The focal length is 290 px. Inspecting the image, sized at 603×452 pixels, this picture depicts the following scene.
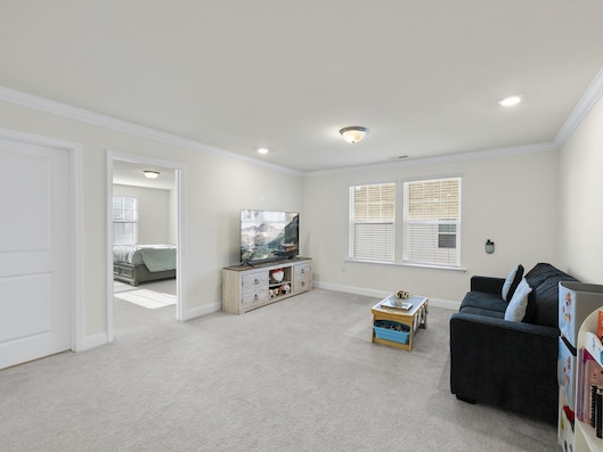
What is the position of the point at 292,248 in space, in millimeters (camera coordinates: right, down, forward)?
(-157, 454, 5672)

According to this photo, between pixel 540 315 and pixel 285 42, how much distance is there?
8.58 ft

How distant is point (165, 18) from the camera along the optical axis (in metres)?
1.72

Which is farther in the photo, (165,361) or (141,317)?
(141,317)

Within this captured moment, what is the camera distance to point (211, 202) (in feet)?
14.9

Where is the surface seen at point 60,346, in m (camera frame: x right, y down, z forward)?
(-2.48, 1.26, 3.14)

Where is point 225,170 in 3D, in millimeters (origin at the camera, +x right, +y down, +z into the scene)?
(-1200, -885, 4732)

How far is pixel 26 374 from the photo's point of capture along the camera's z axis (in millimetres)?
2708

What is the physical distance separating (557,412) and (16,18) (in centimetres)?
412

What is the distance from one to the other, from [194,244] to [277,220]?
1557 mm

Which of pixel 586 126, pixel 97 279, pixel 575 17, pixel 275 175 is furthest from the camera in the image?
pixel 275 175

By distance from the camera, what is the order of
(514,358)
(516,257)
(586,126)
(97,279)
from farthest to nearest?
(516,257)
(97,279)
(586,126)
(514,358)

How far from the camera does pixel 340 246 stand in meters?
5.81

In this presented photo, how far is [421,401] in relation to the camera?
2164 millimetres

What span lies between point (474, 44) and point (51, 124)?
12.3ft

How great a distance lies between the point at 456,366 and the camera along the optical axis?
84.0 inches

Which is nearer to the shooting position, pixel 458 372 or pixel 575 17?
pixel 575 17

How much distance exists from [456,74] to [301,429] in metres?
2.78

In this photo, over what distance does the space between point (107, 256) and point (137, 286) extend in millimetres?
3578

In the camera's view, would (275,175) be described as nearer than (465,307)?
No

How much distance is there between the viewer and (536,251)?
3886 millimetres

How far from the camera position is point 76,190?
3151mm

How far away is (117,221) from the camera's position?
879 centimetres
